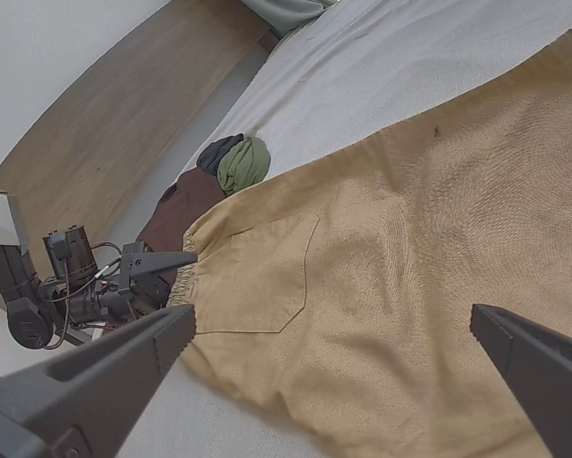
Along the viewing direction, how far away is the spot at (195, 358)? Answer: 0.285 meters.
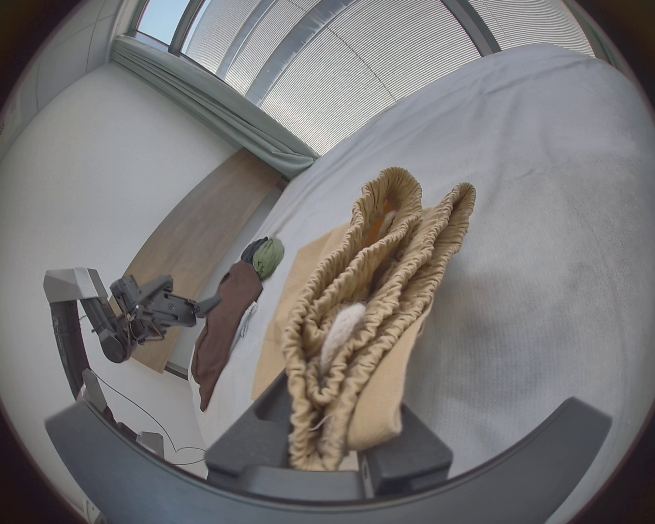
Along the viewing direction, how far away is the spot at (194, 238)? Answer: 0.818 meters.
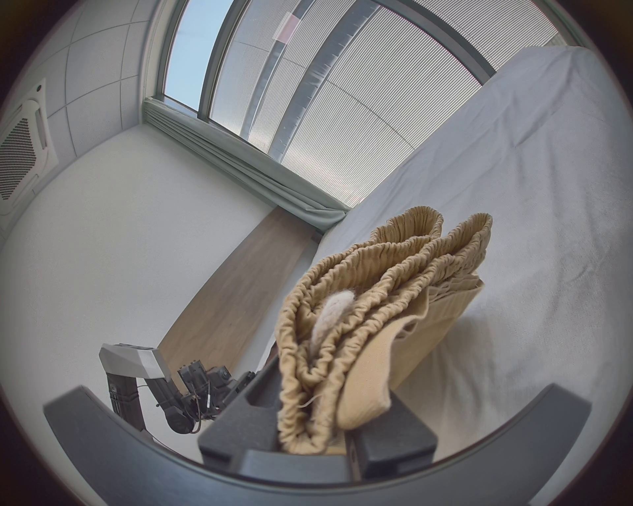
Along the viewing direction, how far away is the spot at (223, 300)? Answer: 0.875 meters.
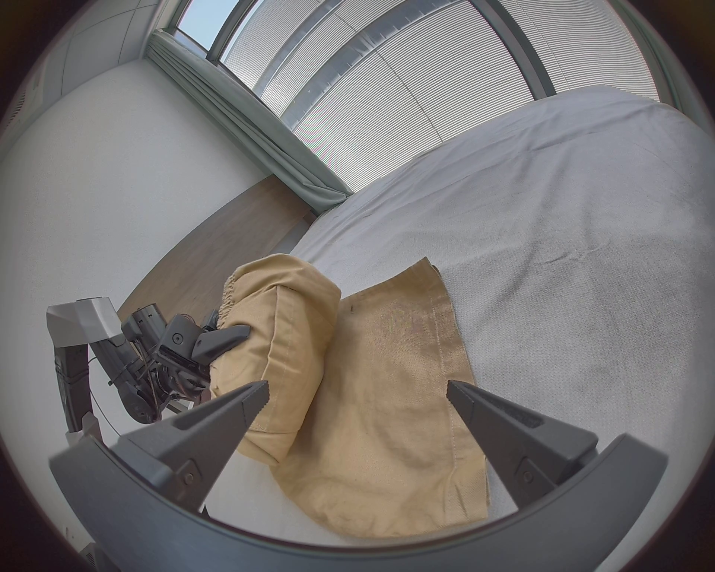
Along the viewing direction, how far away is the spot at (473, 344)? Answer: 0.143 meters.
